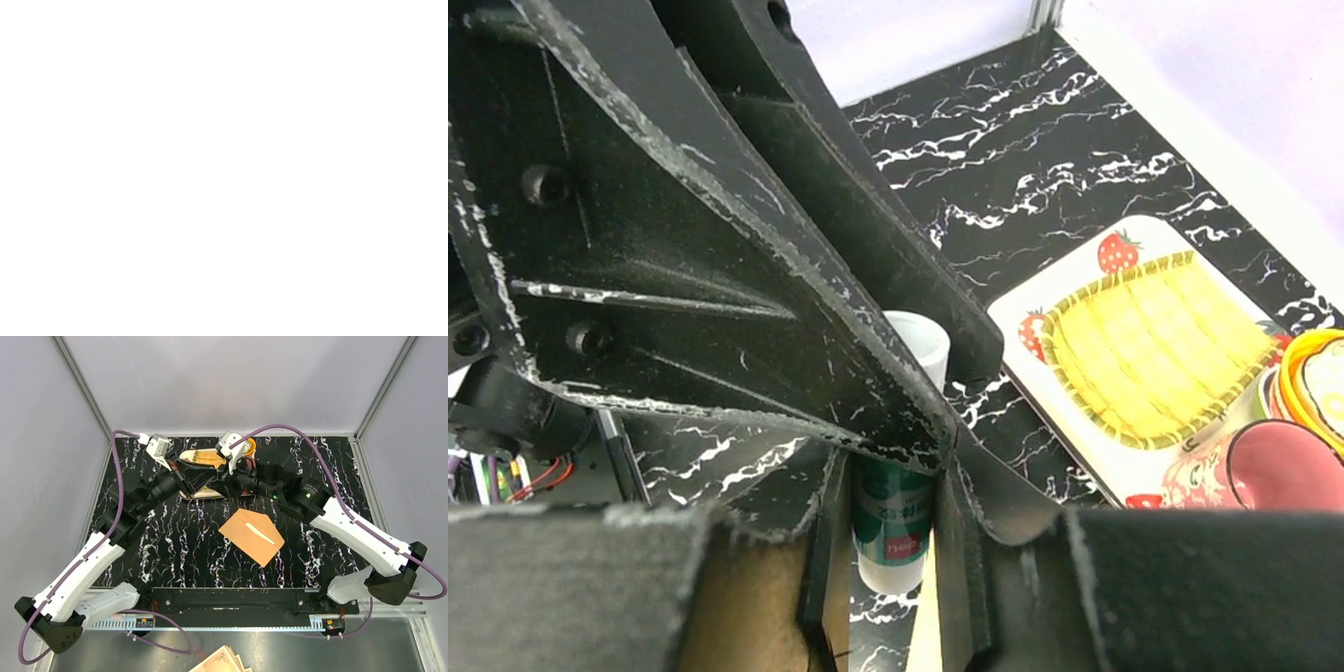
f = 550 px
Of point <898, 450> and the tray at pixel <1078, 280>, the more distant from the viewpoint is the tray at pixel <1078, 280>.
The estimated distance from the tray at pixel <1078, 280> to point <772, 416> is 52.7 cm.
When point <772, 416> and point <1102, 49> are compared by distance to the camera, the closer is point <772, 416>.
